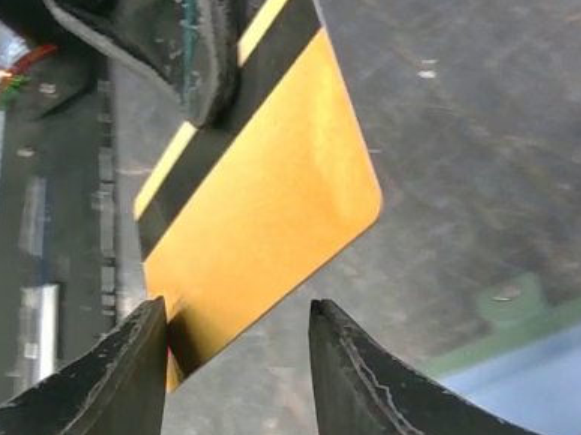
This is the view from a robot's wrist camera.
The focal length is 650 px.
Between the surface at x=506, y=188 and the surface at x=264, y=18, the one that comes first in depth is the surface at x=264, y=18.
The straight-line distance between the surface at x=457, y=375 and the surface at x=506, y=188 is 8.6 centimeters.
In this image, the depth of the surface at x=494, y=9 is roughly 34.1 centimeters.
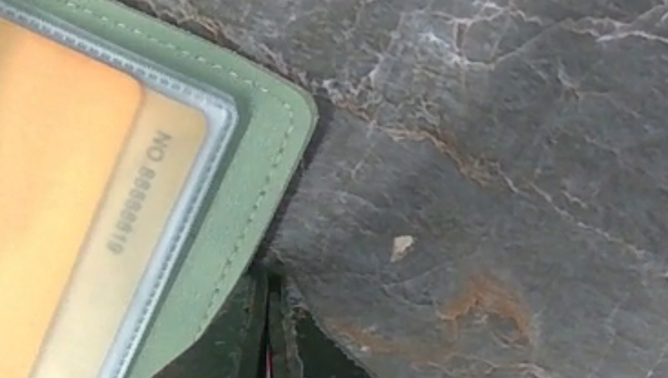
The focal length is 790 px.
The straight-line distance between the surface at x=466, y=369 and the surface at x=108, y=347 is 7.0 centimeters.
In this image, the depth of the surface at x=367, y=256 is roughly 15.0 centimeters.
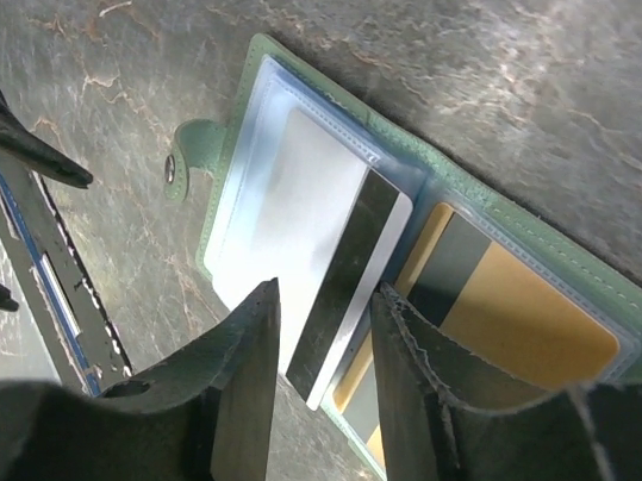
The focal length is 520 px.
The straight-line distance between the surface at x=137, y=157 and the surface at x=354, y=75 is 14.4 centimeters.
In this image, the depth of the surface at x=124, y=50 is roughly 24.5 centimeters.
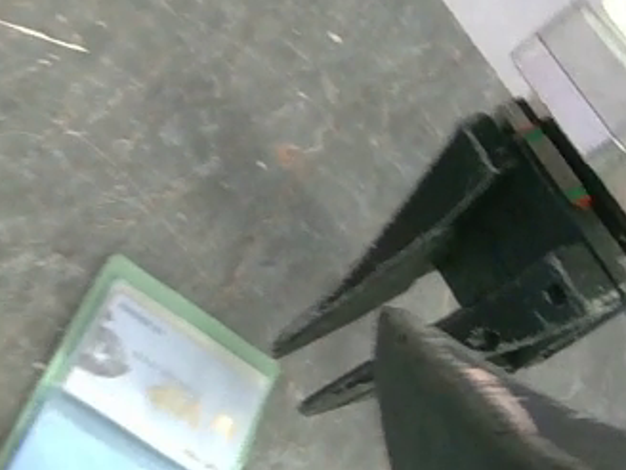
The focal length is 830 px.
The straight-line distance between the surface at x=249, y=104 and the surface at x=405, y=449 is 39.0 centimeters.
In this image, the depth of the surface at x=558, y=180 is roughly 26.8 centimeters.
